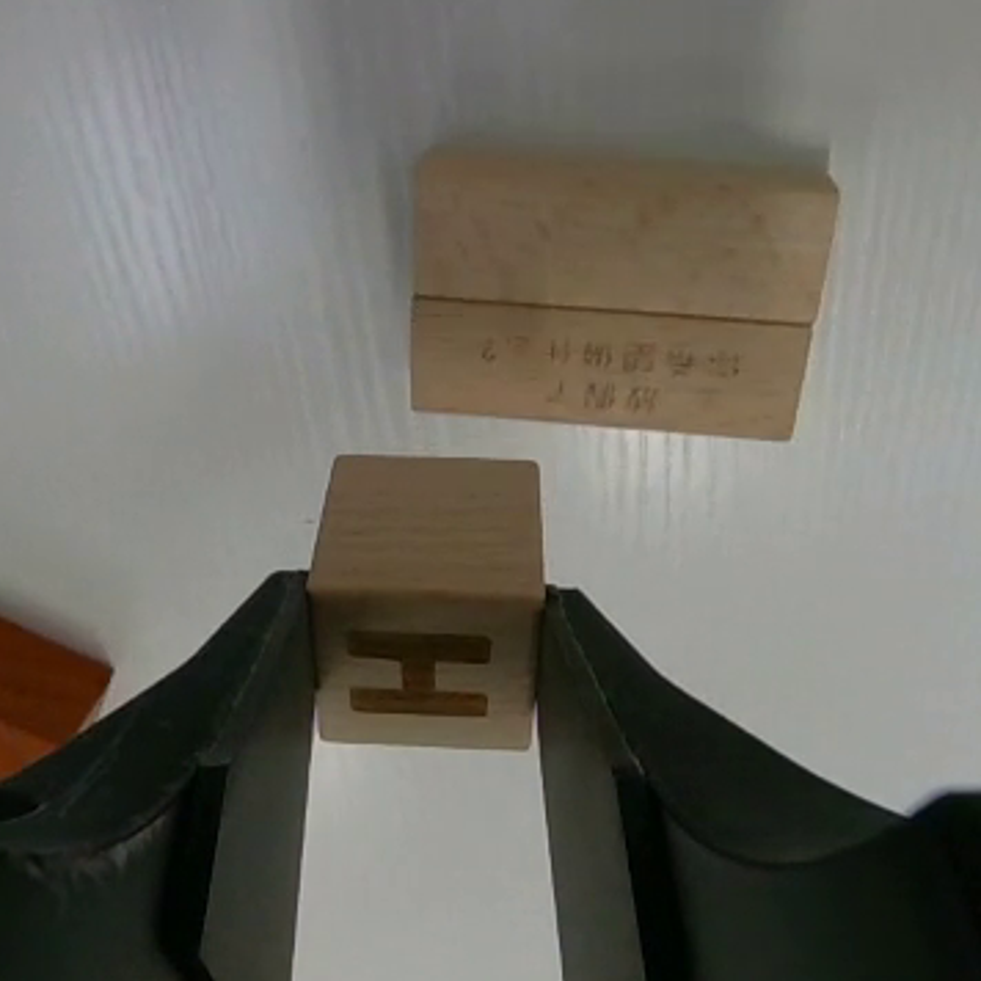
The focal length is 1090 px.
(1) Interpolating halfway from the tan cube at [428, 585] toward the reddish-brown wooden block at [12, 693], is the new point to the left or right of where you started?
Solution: left
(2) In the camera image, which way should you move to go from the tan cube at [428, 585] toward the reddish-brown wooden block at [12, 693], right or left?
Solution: left
